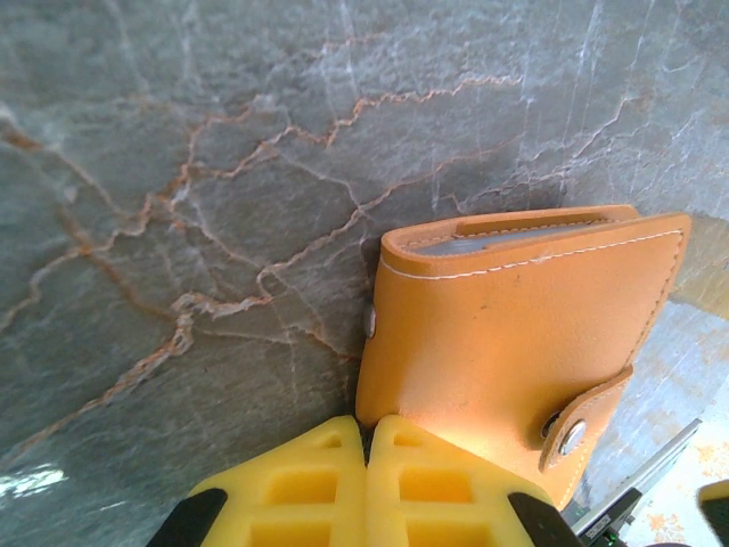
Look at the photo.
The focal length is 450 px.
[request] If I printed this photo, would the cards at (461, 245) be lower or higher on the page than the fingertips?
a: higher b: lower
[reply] a
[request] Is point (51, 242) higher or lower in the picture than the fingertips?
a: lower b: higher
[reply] b
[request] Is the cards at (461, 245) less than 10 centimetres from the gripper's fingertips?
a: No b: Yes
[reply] b
